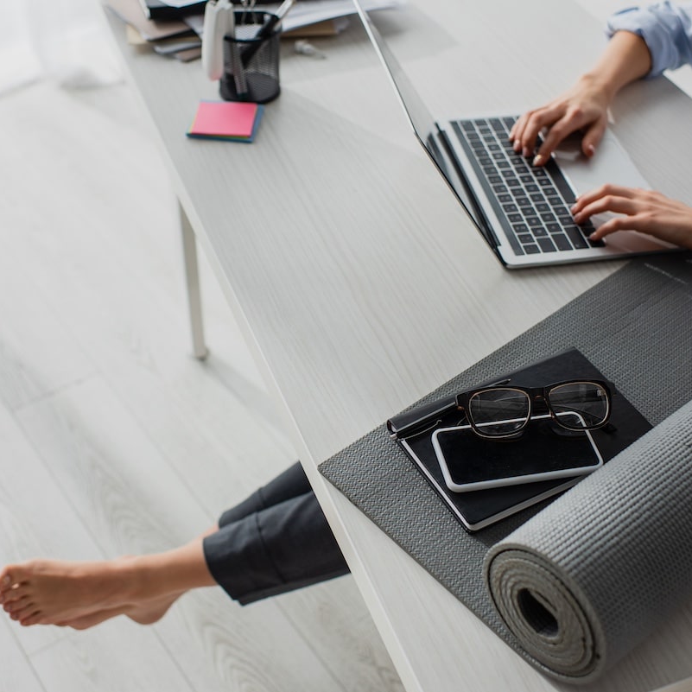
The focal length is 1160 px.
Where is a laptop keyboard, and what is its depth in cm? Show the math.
Pixel: (523, 192)
Opposite edges: (467, 120), (569, 250)
Span in the image = √((569 − 467)² + (250 − 120)²) = 165 px
Real span ≈ 17.3 cm
Distance = focal length × real span / span in the image = 1160 × 17.3 / 165 = 121.6 cm
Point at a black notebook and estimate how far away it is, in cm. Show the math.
Pixel: (515, 494)
Opposite edges: (418, 469), (633, 407)
Span in the image = √((633 − 418)² + (469 − 407)²) = 224 px
Real span ≈ 19.3 cm
Distance = focal length × real span / span in the image = 1160 × 19.3 / 224 = 99.9 cm
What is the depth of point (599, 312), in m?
1.11
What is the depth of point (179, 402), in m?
1.76
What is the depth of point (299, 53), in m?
1.42
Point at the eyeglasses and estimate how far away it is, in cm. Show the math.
Pixel: (519, 407)
Opposite edges: (457, 407), (611, 401)
Span in the image = √((611 − 457)² + (407 − 401)²) = 154 px
Real span ≈ 13.2 cm
Distance = focal length × real span / span in the image = 1160 × 13.2 / 154 = 99.4 cm
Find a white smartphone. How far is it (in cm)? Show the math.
Pixel: (513, 455)
Opposite edges: (439, 459), (600, 453)
Span in the image = √((600 − 439)² + (459 − 453)²) = 161 px
Real span ≈ 13.7 cm
Distance = focal length × real span / span in the image = 1160 × 13.7 / 161 = 98.7 cm
